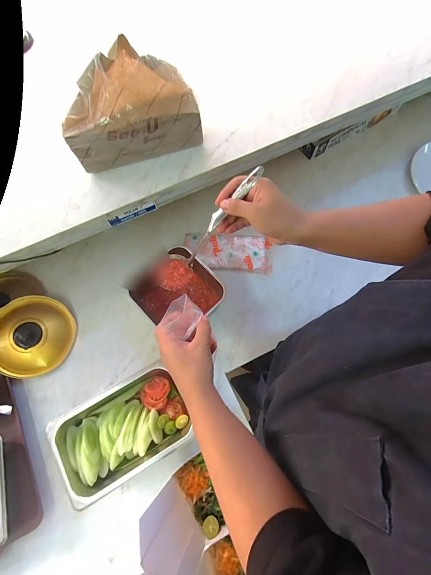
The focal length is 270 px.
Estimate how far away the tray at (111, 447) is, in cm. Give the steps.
Opposite edges: (57, 464), (178, 394)
Real span ≈ 27.5 cm
Span in pixels = √((178 - 57)² + (464 - 394)²) = 140 px
Depth = focal length · real span / span in pixels = 270 · 27.5 / 140 = 53.0 cm
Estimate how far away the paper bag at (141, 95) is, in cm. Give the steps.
Opposite edges: (62, 122), (201, 122)
Real span ≈ 22.5 cm
Span in pixels = 201 - 62 = 139 px
Depth = focal length · real span / span in pixels = 270 · 22.5 / 139 = 43.7 cm
